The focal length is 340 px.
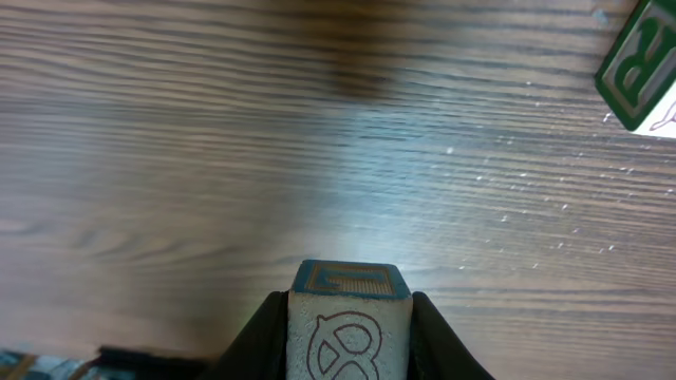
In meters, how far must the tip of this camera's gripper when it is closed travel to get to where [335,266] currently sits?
0.01

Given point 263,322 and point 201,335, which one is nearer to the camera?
point 263,322

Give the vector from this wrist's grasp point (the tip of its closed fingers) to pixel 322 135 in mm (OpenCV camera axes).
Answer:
(-6, -57, 48)

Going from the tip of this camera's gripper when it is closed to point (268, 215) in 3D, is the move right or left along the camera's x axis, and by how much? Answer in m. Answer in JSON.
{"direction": "left", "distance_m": 0.036}

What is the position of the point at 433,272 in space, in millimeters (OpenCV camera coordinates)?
(54, 47, 196)

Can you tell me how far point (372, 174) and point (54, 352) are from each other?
1.564ft

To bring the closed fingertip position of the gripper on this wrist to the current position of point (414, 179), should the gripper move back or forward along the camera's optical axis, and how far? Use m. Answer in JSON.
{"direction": "forward", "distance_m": 0.057}

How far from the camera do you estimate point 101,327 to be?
0.33 meters

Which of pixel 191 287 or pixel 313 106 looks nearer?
pixel 313 106

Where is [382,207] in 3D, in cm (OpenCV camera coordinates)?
(2.1, 0.8, 16.6)

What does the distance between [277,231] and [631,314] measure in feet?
0.69

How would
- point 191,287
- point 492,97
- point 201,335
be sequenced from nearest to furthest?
point 492,97 → point 191,287 → point 201,335

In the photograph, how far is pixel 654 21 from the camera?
0.09 metres

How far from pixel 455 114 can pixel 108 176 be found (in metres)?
0.17

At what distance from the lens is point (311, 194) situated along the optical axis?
0.548 feet

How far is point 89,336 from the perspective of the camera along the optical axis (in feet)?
1.15

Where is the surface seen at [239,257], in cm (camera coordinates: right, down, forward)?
(-6.2, 4.1, 21.3)

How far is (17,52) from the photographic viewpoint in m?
0.14

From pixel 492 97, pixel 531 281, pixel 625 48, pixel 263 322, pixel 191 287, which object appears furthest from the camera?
pixel 191 287

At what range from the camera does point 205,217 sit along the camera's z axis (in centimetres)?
19.1

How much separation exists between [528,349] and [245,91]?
0.834 feet

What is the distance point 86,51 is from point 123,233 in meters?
0.12

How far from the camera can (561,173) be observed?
0.14 meters

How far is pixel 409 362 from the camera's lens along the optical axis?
0.08 metres

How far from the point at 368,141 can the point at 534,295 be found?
0.462ft

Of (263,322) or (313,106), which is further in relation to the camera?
(313,106)

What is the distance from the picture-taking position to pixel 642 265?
168mm
